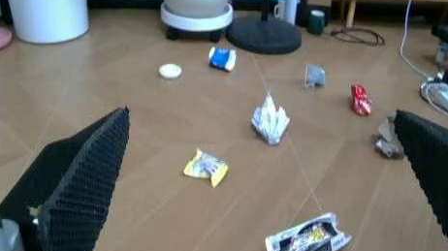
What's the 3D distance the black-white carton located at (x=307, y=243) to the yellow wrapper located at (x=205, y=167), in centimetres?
Around 33.3 cm.

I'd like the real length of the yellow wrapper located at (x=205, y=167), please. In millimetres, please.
Around 114 mm.

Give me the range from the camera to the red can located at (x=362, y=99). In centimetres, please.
Around 119.1 cm.

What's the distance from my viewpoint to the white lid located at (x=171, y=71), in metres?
Around 1.334 m.

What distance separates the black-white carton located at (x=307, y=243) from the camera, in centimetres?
Around 71.0 cm.

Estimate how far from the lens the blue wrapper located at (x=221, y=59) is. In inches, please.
Around 55.3 in.

